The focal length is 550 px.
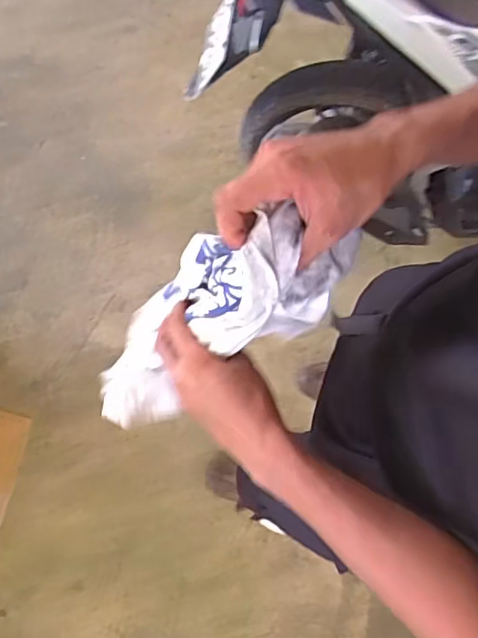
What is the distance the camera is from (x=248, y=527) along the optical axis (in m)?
1.492

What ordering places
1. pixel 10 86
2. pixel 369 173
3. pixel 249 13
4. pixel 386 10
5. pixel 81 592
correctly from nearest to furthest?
pixel 369 173 → pixel 386 10 → pixel 249 13 → pixel 81 592 → pixel 10 86

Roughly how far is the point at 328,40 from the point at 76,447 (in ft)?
4.783

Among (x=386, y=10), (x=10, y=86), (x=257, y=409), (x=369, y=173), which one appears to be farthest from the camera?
(x=10, y=86)

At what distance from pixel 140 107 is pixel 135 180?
25.8cm

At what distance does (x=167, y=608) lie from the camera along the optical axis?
1410 millimetres

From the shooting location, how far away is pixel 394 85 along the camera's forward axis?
1230mm

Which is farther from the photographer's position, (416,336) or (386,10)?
(386,10)

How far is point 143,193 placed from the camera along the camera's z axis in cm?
166.6

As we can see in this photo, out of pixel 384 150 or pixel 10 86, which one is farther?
pixel 10 86

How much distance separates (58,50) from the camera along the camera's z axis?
5.571 feet

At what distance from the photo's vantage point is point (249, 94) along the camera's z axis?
172.2 centimetres

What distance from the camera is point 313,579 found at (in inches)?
57.81

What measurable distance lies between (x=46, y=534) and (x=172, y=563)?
33.3 cm

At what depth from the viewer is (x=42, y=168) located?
1.617 metres

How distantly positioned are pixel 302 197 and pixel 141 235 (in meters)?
1.274

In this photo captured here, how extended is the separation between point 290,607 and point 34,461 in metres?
0.767

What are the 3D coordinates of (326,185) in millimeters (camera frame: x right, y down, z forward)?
(61, -94, 385)

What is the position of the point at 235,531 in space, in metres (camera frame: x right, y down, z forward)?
(-0.011, 0.568, 1.490)

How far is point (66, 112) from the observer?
169.4cm

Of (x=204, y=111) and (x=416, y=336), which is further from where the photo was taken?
(x=204, y=111)

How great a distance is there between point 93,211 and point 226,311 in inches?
51.07

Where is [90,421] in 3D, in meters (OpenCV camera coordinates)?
(-0.411, 0.281, 1.508)
